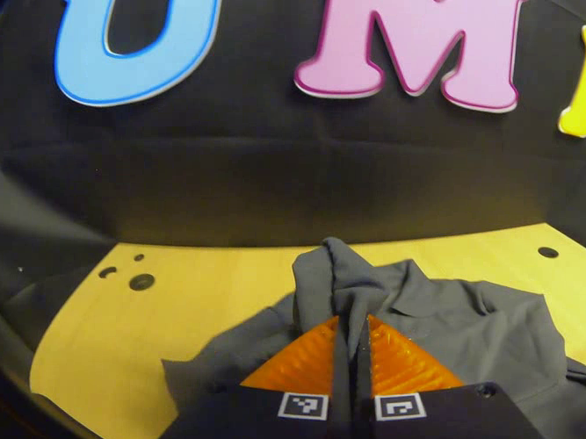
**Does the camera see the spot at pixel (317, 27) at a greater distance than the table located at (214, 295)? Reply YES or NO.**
NO.

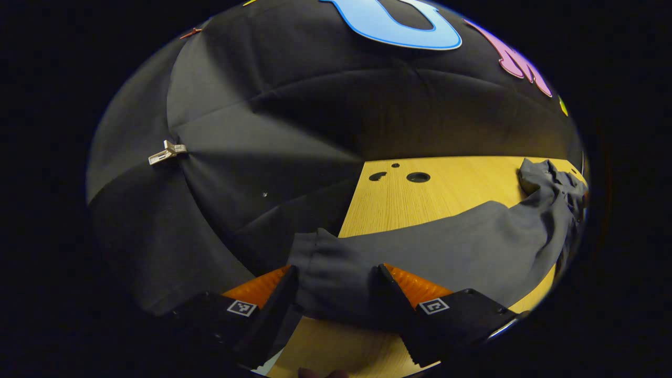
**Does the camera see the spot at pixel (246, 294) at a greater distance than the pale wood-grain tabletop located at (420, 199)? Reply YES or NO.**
NO.

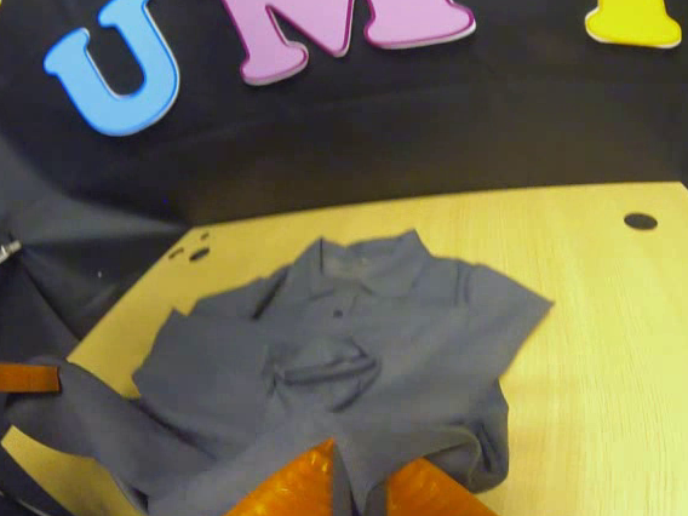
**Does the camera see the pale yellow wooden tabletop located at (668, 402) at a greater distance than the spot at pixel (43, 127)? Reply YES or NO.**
NO.

